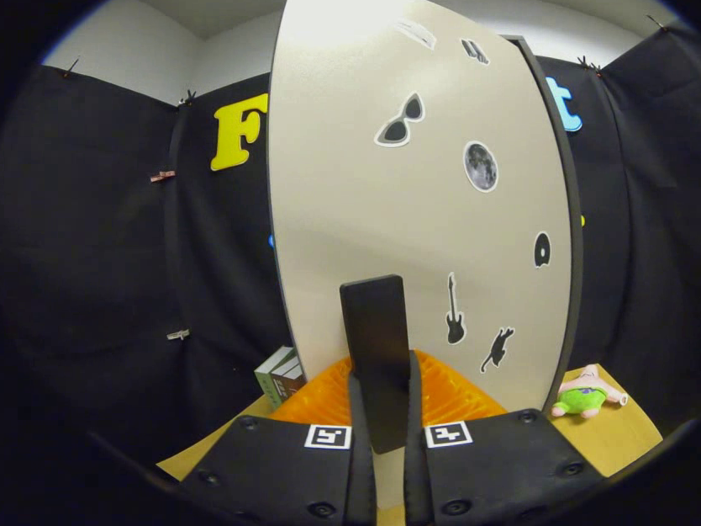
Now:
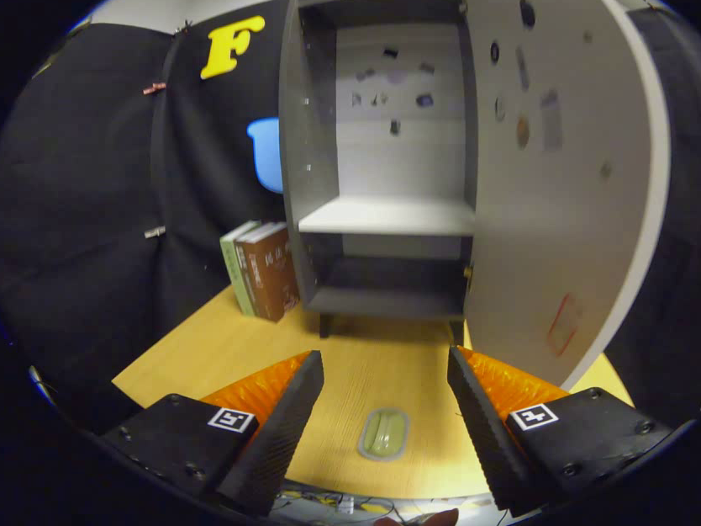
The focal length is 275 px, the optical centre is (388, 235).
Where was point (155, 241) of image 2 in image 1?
[178, 343]
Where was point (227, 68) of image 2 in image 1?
[239, 160]
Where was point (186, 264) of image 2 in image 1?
[214, 367]
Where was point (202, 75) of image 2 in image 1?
[213, 166]
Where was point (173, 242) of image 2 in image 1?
[198, 345]
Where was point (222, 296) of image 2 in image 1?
[257, 404]
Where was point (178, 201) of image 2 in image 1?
[200, 307]
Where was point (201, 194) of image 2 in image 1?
[224, 301]
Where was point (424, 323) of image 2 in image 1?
hidden
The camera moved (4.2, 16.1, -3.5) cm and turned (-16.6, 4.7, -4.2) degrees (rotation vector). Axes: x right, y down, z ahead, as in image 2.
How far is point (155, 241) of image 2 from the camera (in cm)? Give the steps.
In image 1: (178, 343)
Lens distortion: too large to triangulate
Depth by eye ≈ 81.4 cm
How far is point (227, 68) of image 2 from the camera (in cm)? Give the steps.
In image 1: (239, 160)
Lens distortion: too large to triangulate
Depth by eye ≈ 71.3 cm
